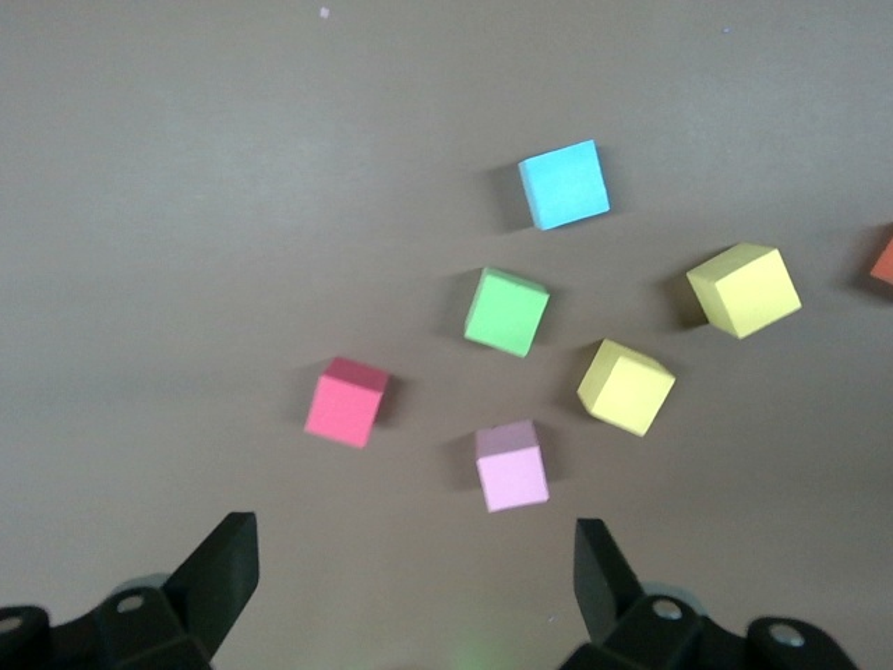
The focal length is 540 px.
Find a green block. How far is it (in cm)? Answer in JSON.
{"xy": [507, 310], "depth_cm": 48.6}
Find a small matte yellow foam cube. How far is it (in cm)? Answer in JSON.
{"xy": [624, 387], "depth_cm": 50.4}
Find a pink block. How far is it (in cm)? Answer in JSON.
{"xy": [349, 394], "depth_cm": 51.0}
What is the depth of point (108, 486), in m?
0.605
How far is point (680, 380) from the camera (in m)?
0.562
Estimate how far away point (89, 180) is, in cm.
51.8
